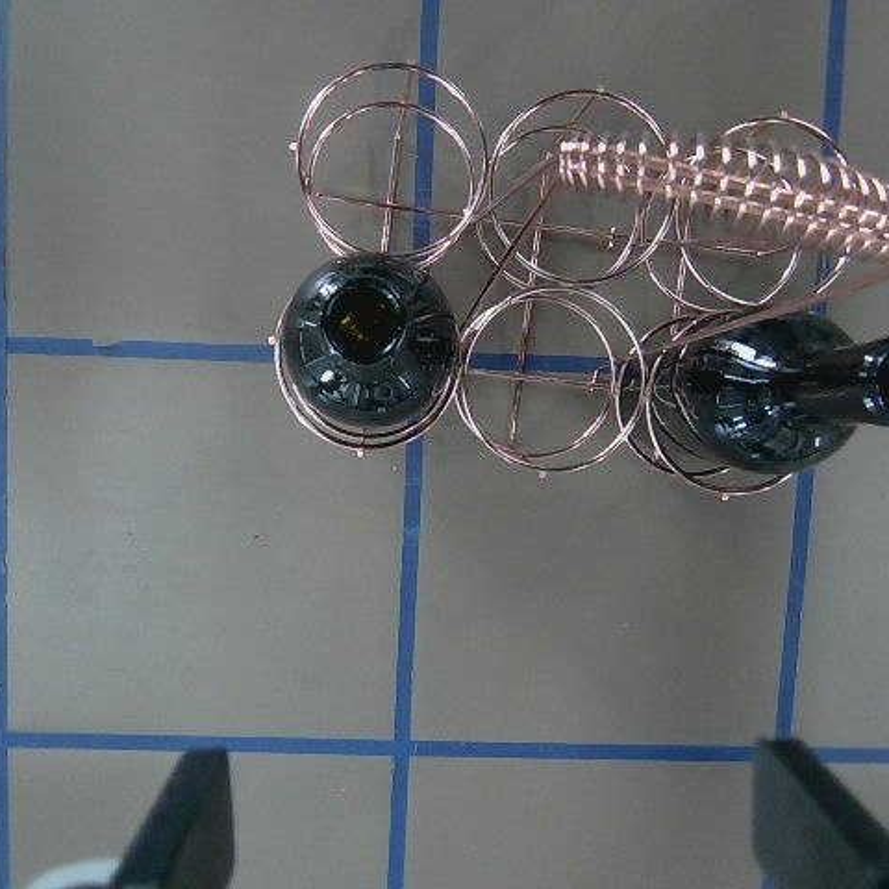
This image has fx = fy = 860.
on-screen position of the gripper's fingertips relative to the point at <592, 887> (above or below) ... Above.
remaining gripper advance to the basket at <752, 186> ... 33 mm.
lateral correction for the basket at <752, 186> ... Right.
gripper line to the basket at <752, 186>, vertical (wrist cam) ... 112 mm up.
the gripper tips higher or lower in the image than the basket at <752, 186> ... Lower.
